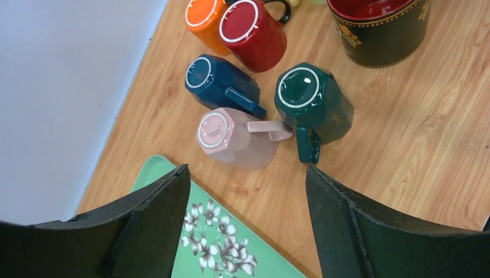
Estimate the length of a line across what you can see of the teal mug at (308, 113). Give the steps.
Actual size ≈ 7.5 cm
Edges: (286, 123), (345, 97)
Size in the image = sqrt((345 - 286)^2 + (123 - 97)^2) = 64 px
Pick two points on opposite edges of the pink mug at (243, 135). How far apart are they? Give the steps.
Actual size ≈ 7.1 cm
Edges: (236, 166), (249, 115)
Size in the image = sqrt((249 - 236)^2 + (166 - 115)^2) = 53 px
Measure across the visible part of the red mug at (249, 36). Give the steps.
Actual size ≈ 10.9 cm
Edges: (219, 36), (285, 36)
Size in the image = 285 - 219 = 66 px
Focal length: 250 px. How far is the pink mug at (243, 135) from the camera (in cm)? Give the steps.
Depth = focal length * actual size / size in the image = 250 * 7.1 / 53 = 33.5 cm
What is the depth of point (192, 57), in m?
0.538
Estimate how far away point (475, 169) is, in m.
0.269
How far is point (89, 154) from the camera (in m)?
0.646
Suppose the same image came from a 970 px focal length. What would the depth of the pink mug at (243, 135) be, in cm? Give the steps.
Depth = focal length * actual size / size in the image = 970 * 7.1 / 53 = 129.9 cm
